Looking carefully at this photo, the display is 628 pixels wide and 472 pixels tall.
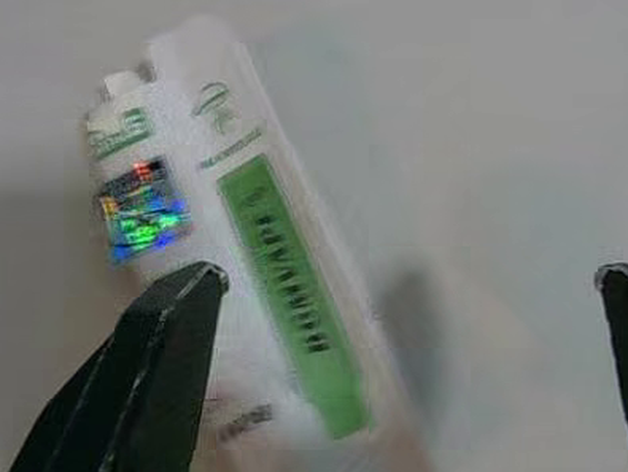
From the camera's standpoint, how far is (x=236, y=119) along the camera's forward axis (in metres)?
0.169

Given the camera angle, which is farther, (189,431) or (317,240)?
(317,240)

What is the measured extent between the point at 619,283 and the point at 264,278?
0.083 metres

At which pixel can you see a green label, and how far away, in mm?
[296, 296], 154 mm

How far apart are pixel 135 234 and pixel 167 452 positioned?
0.091m

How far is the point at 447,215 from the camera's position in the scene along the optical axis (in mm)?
176

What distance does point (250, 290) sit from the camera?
0.513 feet

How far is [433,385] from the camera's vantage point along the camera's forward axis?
0.159 meters

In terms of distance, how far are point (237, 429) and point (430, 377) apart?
4.8 cm

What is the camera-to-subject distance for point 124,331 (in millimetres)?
83

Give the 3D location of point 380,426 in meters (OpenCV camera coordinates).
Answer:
(0.015, 0.042, 0.143)

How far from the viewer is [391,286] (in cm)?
17.0

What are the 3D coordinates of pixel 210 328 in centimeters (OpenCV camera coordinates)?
(-1.6, 1.5, 10.6)

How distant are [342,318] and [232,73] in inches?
2.80

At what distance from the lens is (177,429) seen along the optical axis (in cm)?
8.7

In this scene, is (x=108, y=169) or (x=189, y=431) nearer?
(x=189, y=431)

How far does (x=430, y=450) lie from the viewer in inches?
6.04
